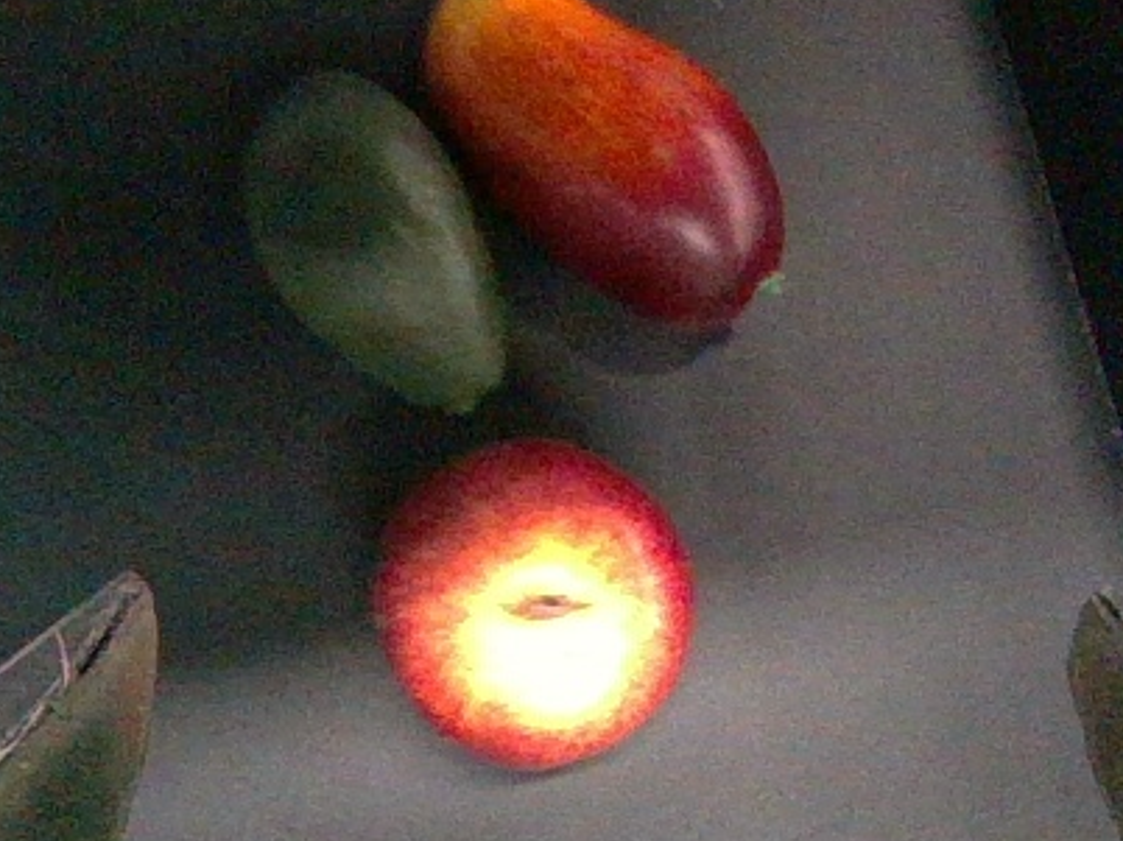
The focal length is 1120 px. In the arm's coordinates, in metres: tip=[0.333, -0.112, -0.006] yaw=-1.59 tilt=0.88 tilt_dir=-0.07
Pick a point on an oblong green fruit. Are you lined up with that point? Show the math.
Oblong green fruit: pixel (372, 238)
Where the gripper would land if lowered vertically: (510, 717)
Offset right in the picture: about -0.038 m
Offset up in the picture: about 0.121 m
Picture right, in the arm's axes = (cos(yaw), sin(yaw)) = (cos(-1.59), sin(-1.59)) = (-0.019, -1.000)
Picture up, in the arm's axes = (-sin(yaw), cos(yaw)) = (1.000, -0.019)
Move = offset right * picture right + offset up * picture up = -0.038 * (-0.019, -1.000) + 0.121 * (1.000, -0.019) = (0.122, 0.036) m
New position = tip + move = (0.333, -0.112) + (0.122, 0.036) = (0.455, -0.076) m
Length of the move = sqrt(0.122^2 + 0.036^2) = 0.127 m
Lined up (within 0.02 m)? 0.127 >= 0.02, so no
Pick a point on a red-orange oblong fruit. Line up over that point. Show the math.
Red-orange oblong fruit: pixel (604, 141)
Where the gripper would land if lowered vertically: (510, 717)
Offset right in the picture: about 0.023 m
Offset up in the picture: about 0.149 m
Picture right, in the arm's axes = (cos(yaw), sin(yaw)) = (cos(-1.59), sin(-1.59)) = (-0.019, -1.000)
Picture up, in the arm's axes = (-sin(yaw), cos(yaw)) = (1.000, -0.019)
Move = offset right * picture right + offset up * picture up = 0.023 * (-0.019, -1.000) + 0.149 * (1.000, -0.019) = (0.149, -0.026) m
New position = tip + move = (0.333, -0.112) + (0.149, -0.026) = (0.482, -0.138) m
Length of the move = sqrt(0.149^2 + (-0.026)^2) = 0.151 m
Lined up before moving (within 0.02 m)? 0.151 >= 0.02, so no
